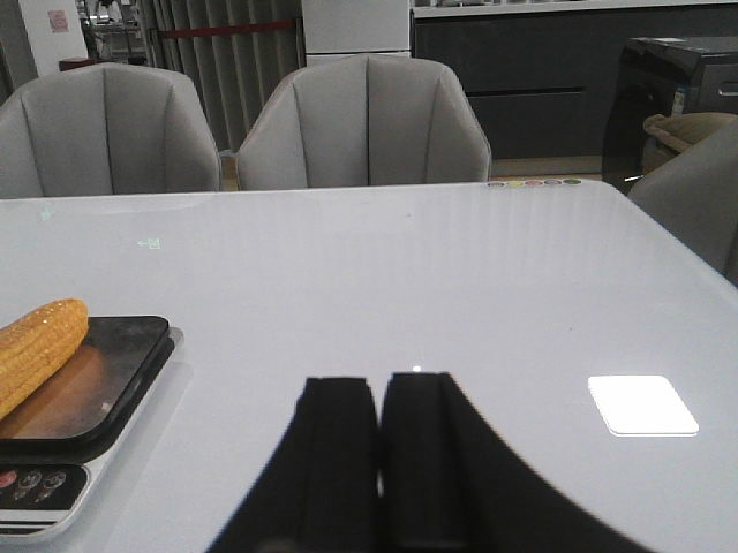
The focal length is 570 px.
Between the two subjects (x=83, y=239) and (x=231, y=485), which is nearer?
(x=231, y=485)

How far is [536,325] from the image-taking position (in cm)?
49.2

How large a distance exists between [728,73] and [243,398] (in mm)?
1677

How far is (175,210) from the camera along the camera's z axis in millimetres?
818

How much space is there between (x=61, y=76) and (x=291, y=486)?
1.289 metres

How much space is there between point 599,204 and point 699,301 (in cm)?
26.0

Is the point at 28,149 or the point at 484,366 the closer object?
the point at 484,366

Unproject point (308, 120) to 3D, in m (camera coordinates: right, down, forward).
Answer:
(-0.114, -0.285, 1.136)

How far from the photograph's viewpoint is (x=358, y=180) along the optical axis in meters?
1.169

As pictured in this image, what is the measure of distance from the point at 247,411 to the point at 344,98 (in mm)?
862

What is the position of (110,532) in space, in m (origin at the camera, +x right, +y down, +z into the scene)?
(-0.140, 0.148, 0.315)

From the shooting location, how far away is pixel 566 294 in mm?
540

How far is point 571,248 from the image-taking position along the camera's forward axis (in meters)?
0.635

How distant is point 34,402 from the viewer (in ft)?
1.202

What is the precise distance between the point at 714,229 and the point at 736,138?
0.116m

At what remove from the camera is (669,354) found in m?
0.447

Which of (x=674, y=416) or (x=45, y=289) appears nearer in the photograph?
(x=674, y=416)

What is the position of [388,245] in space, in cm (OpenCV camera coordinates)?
(2.6, -2.0, 66.5)

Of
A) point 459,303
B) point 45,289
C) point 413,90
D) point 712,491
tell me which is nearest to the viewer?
point 712,491

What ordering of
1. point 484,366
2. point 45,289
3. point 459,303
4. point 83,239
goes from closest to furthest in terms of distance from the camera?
point 484,366
point 459,303
point 45,289
point 83,239

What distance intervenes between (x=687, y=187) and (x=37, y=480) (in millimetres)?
755

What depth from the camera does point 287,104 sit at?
1.121 m

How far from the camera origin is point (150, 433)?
38.6cm
